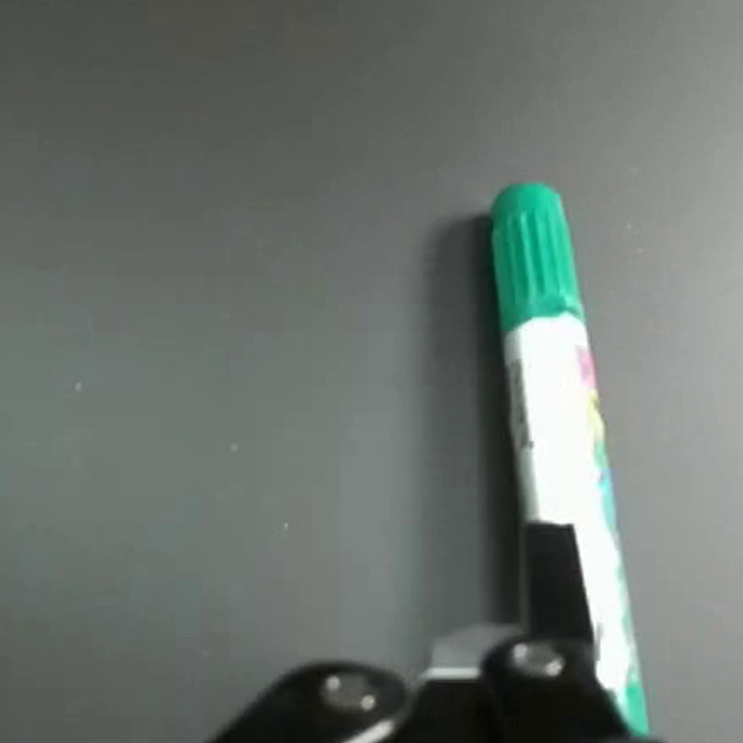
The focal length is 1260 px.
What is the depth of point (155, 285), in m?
0.250
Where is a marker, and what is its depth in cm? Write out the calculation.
Location: (565, 474)
Edges: (519, 468), (606, 455)
Size in pixels = sqrt((606 - 519)^2 + (468 - 455)^2) = 88 px
Actual size: about 1.7 cm
Depth = focal length * actual size / size in pixels = 1260 * 1.7 / 88 = 24.3 cm
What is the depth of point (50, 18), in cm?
25.9
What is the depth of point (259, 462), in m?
0.247
